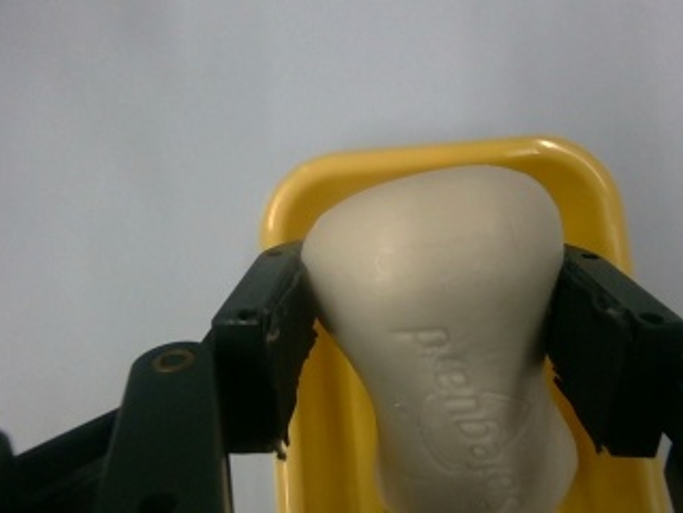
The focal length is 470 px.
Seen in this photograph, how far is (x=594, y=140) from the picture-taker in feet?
0.491

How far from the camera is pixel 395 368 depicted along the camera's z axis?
72 millimetres

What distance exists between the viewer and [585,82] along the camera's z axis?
15.2 centimetres

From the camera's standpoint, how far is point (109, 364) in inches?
6.15

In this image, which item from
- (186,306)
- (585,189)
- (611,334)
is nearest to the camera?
(611,334)

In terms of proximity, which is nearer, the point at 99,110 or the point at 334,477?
the point at 334,477

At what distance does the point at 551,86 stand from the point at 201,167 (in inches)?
4.81

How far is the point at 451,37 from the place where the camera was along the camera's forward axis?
158mm

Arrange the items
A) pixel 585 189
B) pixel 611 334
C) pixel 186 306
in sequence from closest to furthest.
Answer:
pixel 611 334 → pixel 585 189 → pixel 186 306

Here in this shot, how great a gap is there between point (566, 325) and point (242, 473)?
11.2 cm

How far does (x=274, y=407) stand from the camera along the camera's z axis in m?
0.072

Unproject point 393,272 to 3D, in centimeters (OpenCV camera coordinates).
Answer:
(0.8, 0.2, 6.7)

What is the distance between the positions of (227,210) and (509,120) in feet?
0.326

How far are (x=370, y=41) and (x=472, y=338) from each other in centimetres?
12.5

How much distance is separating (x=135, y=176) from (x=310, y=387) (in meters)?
0.095

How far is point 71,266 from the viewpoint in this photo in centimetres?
16.1

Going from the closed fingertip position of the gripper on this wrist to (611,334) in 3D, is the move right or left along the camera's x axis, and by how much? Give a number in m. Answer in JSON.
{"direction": "right", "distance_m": 0.024}

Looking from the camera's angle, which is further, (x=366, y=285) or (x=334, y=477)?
(x=334, y=477)

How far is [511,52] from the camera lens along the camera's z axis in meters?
0.155

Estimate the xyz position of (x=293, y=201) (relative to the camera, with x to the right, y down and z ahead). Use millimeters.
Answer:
(-12, -14, 123)

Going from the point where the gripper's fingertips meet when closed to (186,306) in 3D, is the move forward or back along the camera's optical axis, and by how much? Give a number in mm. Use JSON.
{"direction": "forward", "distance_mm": 45}

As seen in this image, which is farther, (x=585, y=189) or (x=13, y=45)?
(x=13, y=45)

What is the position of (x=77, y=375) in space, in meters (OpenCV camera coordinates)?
(-0.085, 0.038, 0.157)

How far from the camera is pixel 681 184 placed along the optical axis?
146 millimetres

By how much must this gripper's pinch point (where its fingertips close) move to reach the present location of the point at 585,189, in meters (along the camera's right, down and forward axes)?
(0.044, -0.024, 0.003)

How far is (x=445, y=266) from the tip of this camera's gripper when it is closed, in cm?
4.5

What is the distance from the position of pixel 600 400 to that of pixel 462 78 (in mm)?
120
